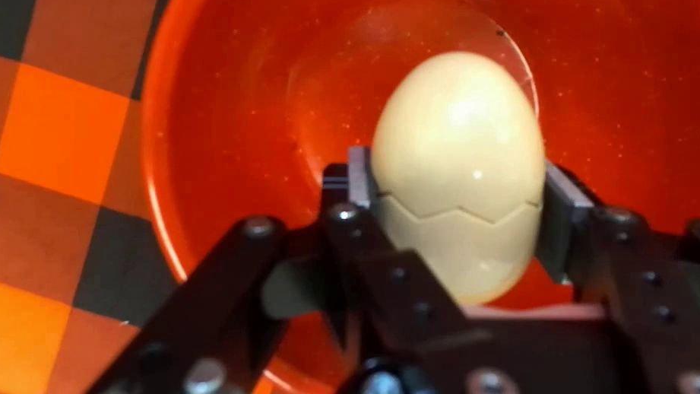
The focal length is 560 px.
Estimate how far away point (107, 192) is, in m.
0.20
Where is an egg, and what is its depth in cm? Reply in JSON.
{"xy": [460, 135], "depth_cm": 13.0}
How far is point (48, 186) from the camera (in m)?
0.20
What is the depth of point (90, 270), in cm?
20.2
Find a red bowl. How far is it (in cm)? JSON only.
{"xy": [648, 59], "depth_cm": 16.3}
